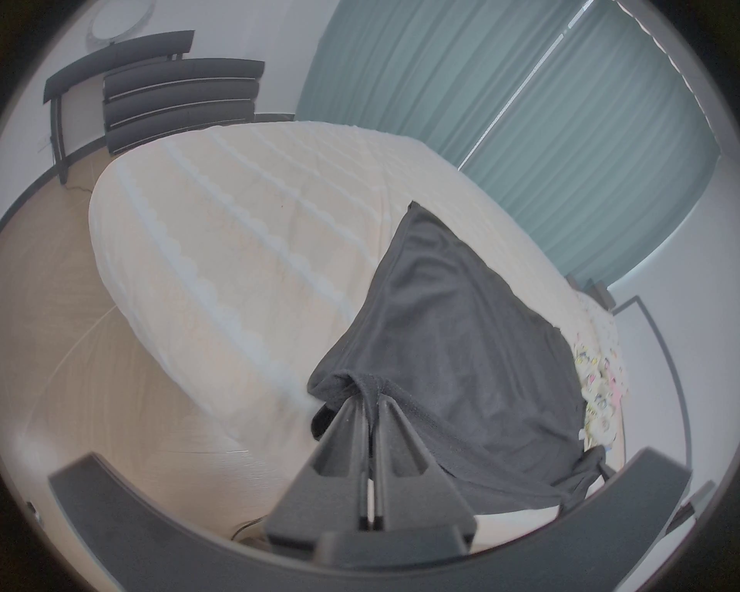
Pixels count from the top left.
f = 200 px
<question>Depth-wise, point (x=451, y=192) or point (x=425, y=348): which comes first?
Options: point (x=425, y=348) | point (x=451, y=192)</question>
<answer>point (x=425, y=348)</answer>
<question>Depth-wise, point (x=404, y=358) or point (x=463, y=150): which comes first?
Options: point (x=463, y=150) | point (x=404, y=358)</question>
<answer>point (x=404, y=358)</answer>
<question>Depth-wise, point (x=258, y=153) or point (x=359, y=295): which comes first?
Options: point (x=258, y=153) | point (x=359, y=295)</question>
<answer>point (x=359, y=295)</answer>
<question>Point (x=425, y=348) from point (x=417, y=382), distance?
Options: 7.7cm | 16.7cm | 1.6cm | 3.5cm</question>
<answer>3.5cm</answer>
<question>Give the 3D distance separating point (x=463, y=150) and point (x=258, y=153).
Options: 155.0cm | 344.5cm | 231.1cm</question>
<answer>155.0cm</answer>
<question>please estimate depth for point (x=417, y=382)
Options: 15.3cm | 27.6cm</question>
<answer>15.3cm</answer>
